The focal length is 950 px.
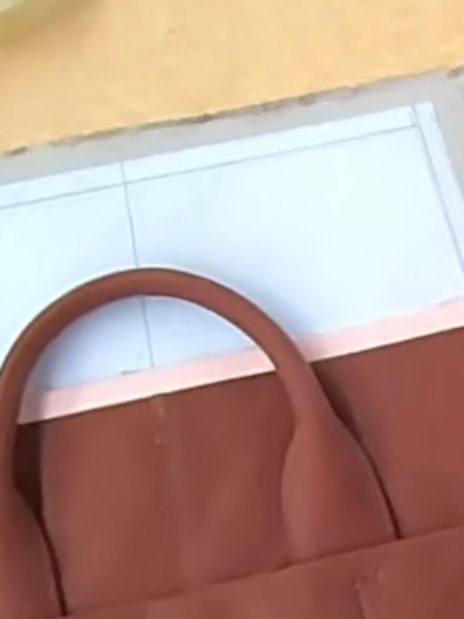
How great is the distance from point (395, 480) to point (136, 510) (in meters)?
0.09

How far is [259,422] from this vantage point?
33.6 centimetres

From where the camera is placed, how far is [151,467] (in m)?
0.34

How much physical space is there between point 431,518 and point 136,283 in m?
0.13

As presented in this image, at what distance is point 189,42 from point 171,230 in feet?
0.28

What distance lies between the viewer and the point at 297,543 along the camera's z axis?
31.7 centimetres

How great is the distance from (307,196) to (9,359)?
0.12 metres

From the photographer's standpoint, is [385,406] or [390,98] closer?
[385,406]

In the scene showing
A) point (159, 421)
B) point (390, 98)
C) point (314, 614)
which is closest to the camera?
point (314, 614)

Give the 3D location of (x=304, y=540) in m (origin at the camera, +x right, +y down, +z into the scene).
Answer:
(0.024, 0.074, 0.317)

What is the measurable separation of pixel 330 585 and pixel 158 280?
0.12m

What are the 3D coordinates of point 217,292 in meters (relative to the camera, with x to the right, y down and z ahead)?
(-0.005, -0.007, 0.344)

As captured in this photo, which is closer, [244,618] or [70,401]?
[244,618]

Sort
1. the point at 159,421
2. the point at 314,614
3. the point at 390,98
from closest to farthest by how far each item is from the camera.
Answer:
1. the point at 314,614
2. the point at 159,421
3. the point at 390,98

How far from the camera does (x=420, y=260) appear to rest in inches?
13.96

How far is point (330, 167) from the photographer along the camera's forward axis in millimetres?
369

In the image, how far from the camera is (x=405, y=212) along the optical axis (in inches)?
14.21

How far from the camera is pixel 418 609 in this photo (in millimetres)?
306

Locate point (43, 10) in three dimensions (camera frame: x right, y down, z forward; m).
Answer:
(-0.081, -0.129, 0.405)

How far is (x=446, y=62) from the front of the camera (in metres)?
0.38

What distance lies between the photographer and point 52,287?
1.187 feet

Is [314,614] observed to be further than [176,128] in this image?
No
